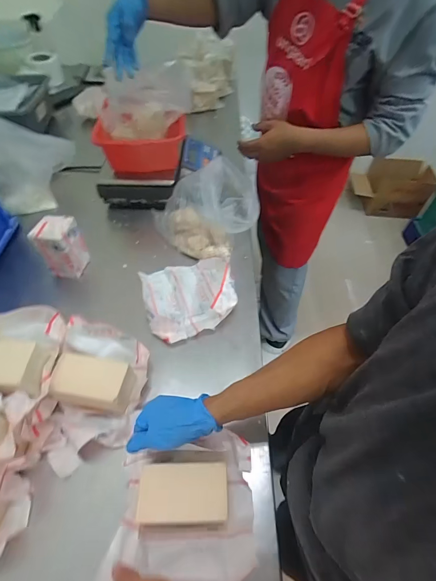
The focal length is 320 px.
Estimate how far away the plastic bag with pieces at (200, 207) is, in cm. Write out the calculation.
Edges: (242, 172), (177, 250)
True span ≈ 24.2 cm
Span in the image = √((242 − 177)² + (250 − 172)²) = 102 px
Distance from the camera = focal length × true span ÷ span in the image = 320 × 24.2 ÷ 102 = 75.9 cm
